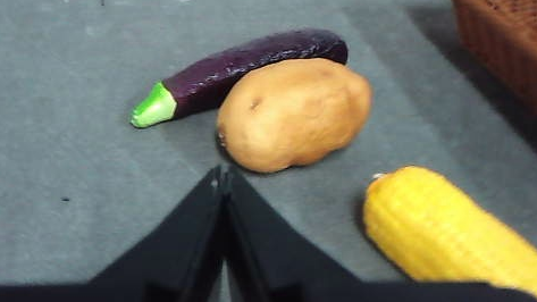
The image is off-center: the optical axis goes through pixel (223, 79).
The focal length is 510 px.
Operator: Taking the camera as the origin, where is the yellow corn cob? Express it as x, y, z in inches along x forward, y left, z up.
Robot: (9.2, -3.5, -2.5)
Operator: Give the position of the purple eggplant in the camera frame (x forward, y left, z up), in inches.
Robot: (13.1, 0.6, -0.2)
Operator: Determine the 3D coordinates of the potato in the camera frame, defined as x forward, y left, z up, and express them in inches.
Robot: (11.0, -1.5, -0.7)
